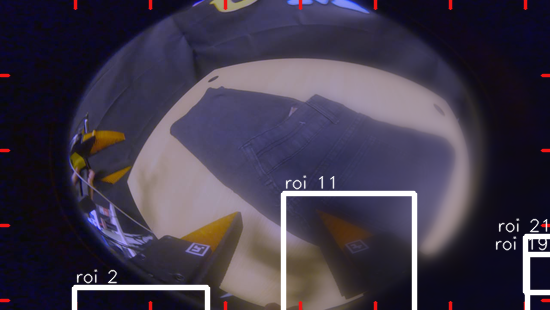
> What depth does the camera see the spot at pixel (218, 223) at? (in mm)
119 mm
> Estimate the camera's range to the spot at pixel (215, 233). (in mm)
100 mm
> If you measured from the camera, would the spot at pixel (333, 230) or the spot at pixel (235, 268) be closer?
The spot at pixel (333, 230)
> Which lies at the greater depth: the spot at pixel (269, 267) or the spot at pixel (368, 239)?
The spot at pixel (269, 267)
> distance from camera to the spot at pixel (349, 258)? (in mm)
62 mm
